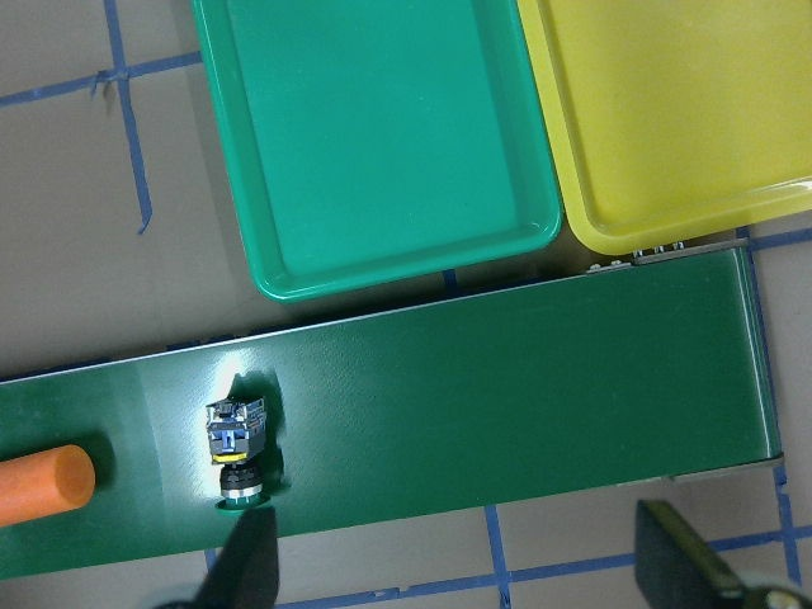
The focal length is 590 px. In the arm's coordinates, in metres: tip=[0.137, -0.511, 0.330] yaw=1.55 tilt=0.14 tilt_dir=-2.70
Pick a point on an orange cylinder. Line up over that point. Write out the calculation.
Orange cylinder: pixel (46, 482)
Spot straight below the gripper: (451, 391)
Offset right in the picture: about -0.283 m
Offset up in the picture: about -0.056 m
Picture right, in the arm's axes = (cos(yaw), sin(yaw)) = (cos(1.55), sin(1.55)) = (0.021, 1.000)
Picture up, in the arm's axes = (-sin(yaw), cos(yaw)) = (-1.000, 0.021)
Move = offset right * picture right + offset up * picture up = -0.283 * (0.021, 1.000) + (-0.056) * (-1.000, 0.021) = (0.050, -0.284) m
Goal = tip + move = (0.137, -0.511) + (0.050, -0.284) = (0.187, -0.795) m
Distance to move = sqrt(0.050^2 + (-0.284)^2) = 0.288 m
Lined up before moving (within 0.02 m)? 0.288 >= 0.02, so no
